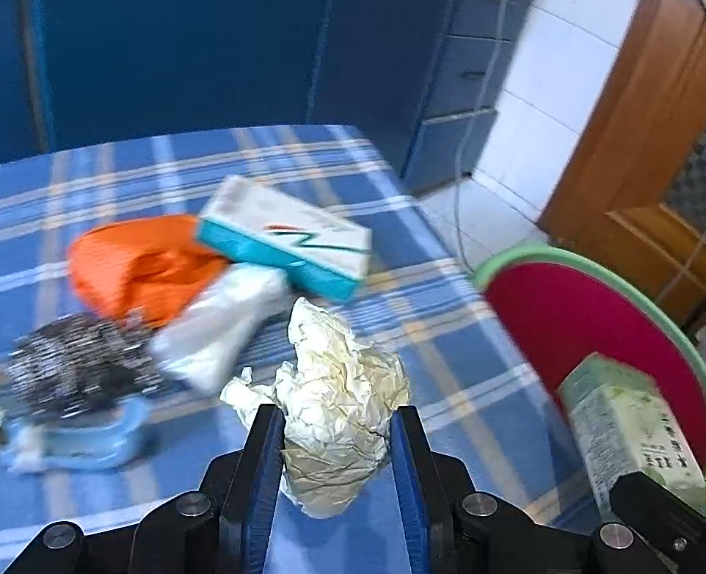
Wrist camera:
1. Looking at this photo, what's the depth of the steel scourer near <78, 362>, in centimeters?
15.5
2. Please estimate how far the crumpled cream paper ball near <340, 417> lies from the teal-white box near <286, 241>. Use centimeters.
13.9
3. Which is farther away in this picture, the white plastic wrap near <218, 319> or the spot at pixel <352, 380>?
white plastic wrap near <218, 319>
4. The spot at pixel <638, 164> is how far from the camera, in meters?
1.017
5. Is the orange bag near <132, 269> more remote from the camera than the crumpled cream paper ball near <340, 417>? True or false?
True.
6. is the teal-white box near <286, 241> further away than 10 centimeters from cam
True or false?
True.
